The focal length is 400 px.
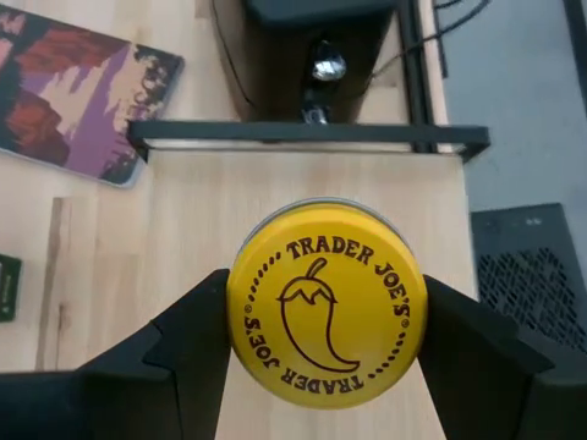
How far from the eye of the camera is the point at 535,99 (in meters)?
1.313

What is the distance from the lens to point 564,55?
54.05 inches

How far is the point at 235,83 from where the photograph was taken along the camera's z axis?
379 mm

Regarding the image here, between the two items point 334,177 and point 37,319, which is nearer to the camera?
point 334,177

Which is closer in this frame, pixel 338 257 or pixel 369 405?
pixel 338 257

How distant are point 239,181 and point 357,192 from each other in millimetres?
73

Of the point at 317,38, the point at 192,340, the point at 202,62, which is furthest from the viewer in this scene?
the point at 202,62

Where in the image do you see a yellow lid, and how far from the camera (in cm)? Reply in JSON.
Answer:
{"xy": [327, 320], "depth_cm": 8.9}

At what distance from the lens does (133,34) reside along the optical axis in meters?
0.425

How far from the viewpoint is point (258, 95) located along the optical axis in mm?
335

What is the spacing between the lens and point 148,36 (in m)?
0.426

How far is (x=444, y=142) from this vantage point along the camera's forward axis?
0.706 feet

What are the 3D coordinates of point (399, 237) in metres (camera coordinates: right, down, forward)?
(0.024, 0.004, 0.092)

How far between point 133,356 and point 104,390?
2.0 cm

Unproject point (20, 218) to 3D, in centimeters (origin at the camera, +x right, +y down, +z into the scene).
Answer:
(-26.3, -0.2, 37.2)

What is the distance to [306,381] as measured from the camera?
9.2cm

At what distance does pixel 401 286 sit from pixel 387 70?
0.398m

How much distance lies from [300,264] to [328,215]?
0.012m
